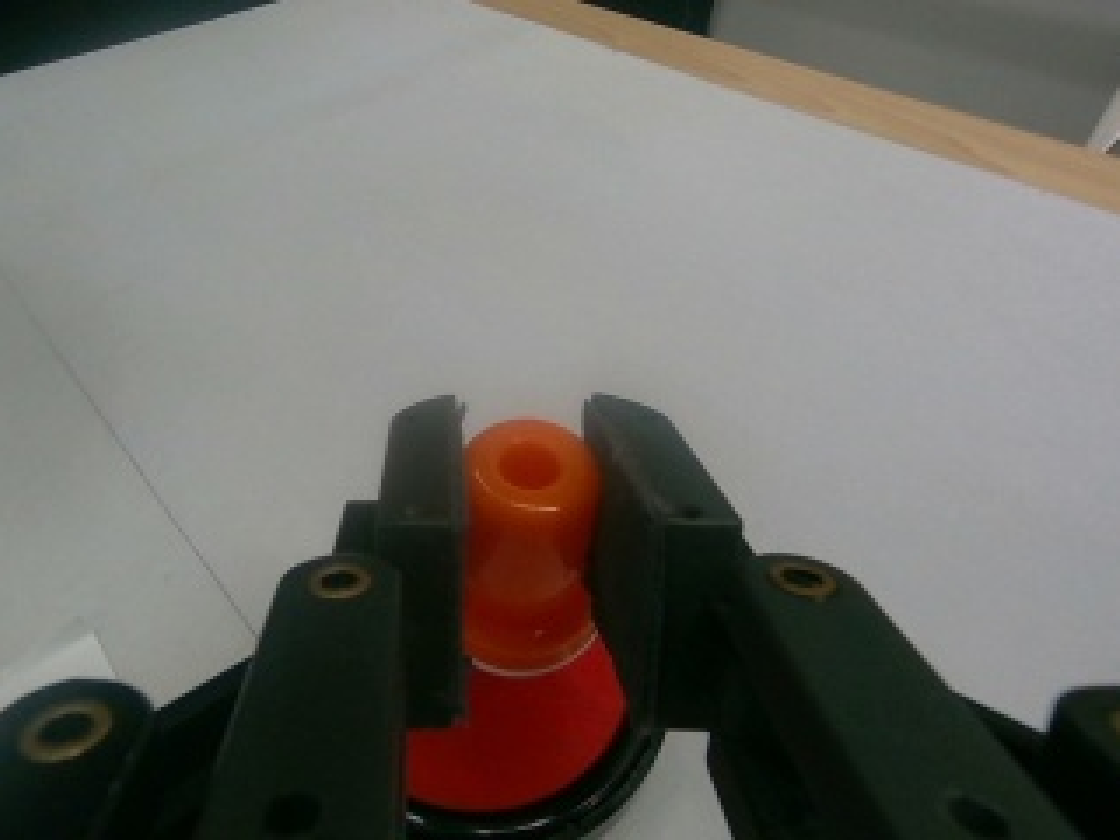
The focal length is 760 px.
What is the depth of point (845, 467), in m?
0.180
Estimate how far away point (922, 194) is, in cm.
26.8
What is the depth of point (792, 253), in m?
0.245
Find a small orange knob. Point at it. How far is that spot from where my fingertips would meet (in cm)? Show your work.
Where the fingertips would meet: at (517, 463), depth ≈ 11.2 cm
Small orange knob: at (533, 470), depth ≈ 9.5 cm
Forward = object depth - fingertip depth = 9.5 - 11.2 = -1.7 cm
Right of the fingertips ≈ 0.1 cm
Down from the fingertips ≈ 0.0 cm
Total distance = √(forward² + right² + down²) = √((-1.7)² + 0.1² + 0.0²) = 1.7 cm
